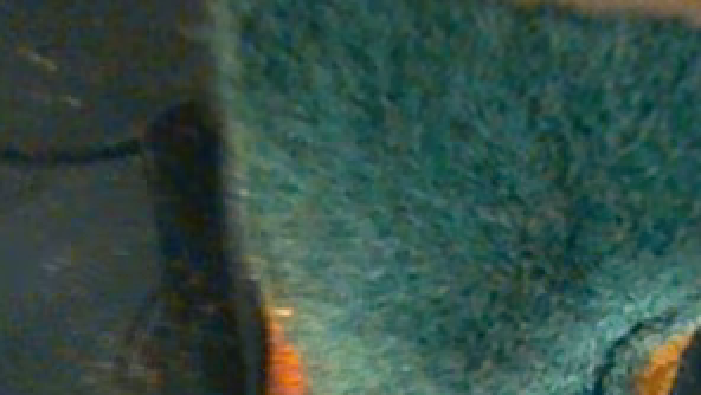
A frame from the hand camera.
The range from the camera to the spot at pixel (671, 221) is 9 cm.
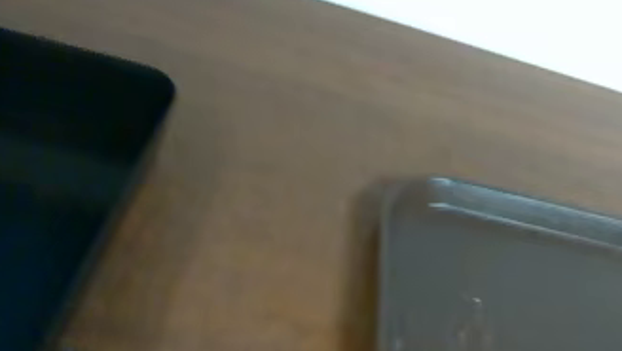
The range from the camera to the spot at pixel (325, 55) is 51 cm.
